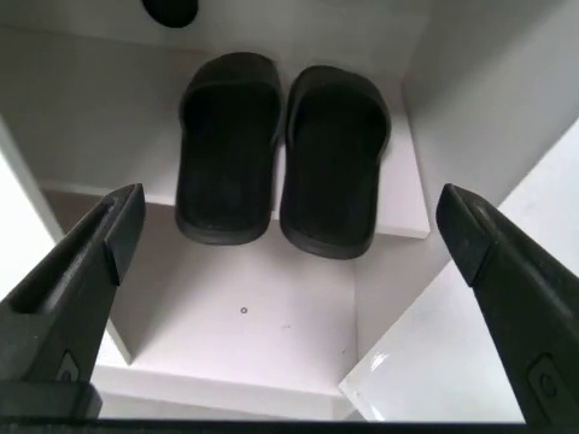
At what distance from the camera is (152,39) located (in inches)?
14.48

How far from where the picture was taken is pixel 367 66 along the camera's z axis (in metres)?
0.386

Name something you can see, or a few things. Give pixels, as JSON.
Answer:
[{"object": "cabinet shelf", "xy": [126, 157]}, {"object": "black slippers", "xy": [329, 163]}]

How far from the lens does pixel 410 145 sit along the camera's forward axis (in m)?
0.334

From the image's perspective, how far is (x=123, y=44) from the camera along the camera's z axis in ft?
1.208
